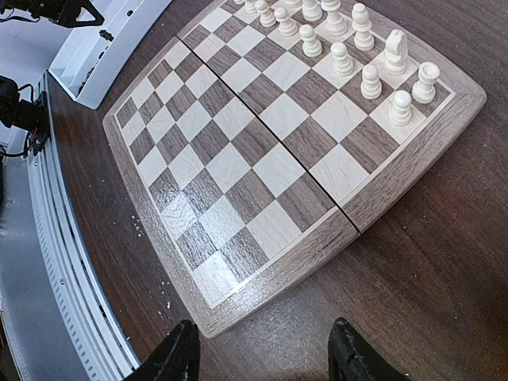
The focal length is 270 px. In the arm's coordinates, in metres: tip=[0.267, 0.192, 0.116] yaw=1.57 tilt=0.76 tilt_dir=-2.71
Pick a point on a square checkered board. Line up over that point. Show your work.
Square checkered board: at (236, 202)
Going straight down, the gripper lands at: (315, 294)
Gap right in the image ≈ -0.050 m
Gap up in the image ≈ 0.071 m
Image right, in the arm's axes = (cos(yaw), sin(yaw)) = (cos(1.57), sin(1.57)) = (0.001, 1.000)
Image up, in the arm's axes = (-sin(yaw), cos(yaw)) = (-1.000, 0.001)
Move = gap right × image right + gap up × image up = -0.050 × (0.001, 1.000) + 0.071 × (-1.000, 0.001) = (-0.071, -0.050) m
Target = tip + move = (0.267, 0.192) + (-0.071, -0.050) = (0.196, 0.142) m
Length of the move = √((-0.071)² + (-0.050)²) = 0.087 m
Lined up already (within 0.02 m)? 0.087 ≥ 0.02, so no
